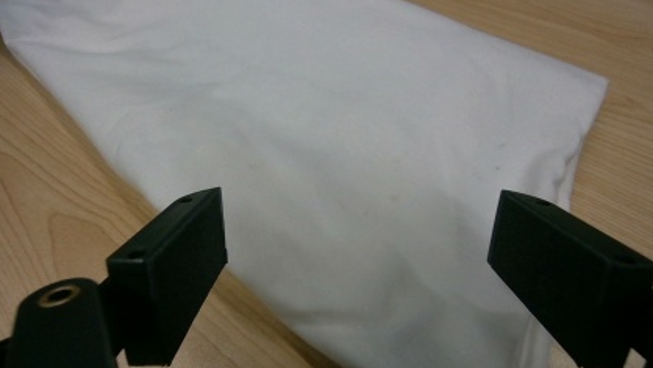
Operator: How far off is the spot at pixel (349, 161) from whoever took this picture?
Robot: The depth of the spot at pixel (349, 161) is 6.2 in.
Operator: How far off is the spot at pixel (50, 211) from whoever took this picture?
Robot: The depth of the spot at pixel (50, 211) is 5.9 in.
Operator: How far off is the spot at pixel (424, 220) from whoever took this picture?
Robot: The depth of the spot at pixel (424, 220) is 5.5 in.
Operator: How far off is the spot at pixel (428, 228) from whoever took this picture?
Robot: The depth of the spot at pixel (428, 228) is 5.5 in.
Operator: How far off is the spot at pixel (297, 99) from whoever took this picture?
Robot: The depth of the spot at pixel (297, 99) is 7.1 in.
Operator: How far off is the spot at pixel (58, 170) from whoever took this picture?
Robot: The depth of the spot at pixel (58, 170) is 6.4 in.
